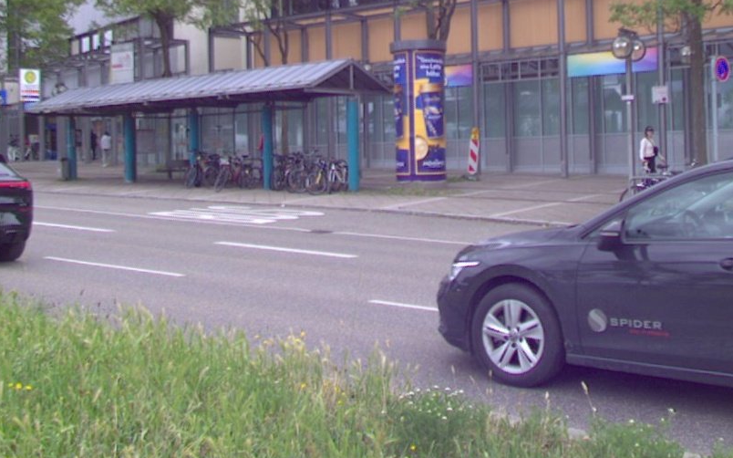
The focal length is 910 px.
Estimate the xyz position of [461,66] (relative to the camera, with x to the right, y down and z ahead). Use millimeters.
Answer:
(3353, -5527, 31336)

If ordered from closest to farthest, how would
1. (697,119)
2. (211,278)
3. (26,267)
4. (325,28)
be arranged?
(211,278) < (26,267) < (697,119) < (325,28)

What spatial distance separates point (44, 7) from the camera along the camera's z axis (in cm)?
3996

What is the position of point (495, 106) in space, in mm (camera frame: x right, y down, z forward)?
(4867, -4458, 33596)

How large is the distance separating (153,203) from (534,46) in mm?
14697

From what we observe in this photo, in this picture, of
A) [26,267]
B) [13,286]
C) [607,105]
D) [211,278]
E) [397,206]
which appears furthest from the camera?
[607,105]

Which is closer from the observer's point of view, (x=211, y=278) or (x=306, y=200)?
(x=211, y=278)

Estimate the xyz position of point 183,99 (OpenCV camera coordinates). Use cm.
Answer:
(-542, -379, 2732)

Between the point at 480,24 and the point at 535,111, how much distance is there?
3.93m

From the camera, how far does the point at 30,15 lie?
1524 inches

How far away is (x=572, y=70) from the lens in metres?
28.8

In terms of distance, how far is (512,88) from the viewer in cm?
3310

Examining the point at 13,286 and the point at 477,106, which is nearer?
the point at 13,286

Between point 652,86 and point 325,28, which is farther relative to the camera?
point 325,28

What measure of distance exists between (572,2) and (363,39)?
9343 mm

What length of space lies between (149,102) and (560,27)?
43.4ft

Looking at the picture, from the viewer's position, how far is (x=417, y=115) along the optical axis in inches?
980

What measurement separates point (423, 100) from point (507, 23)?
368 inches

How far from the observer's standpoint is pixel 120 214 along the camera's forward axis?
22851 millimetres

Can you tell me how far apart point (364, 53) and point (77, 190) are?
1250 cm

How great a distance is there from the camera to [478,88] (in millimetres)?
31005

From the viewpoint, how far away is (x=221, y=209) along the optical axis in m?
23.7

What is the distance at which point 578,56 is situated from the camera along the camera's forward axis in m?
28.6
